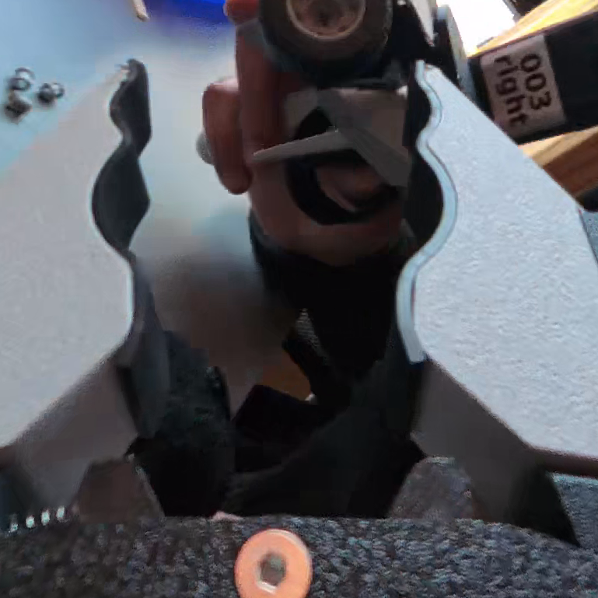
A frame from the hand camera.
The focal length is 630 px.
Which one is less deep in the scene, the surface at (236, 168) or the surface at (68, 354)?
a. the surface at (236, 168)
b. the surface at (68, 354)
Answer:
b
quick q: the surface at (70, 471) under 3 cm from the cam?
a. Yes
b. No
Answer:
b
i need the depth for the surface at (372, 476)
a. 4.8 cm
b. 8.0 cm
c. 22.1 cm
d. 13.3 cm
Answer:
c
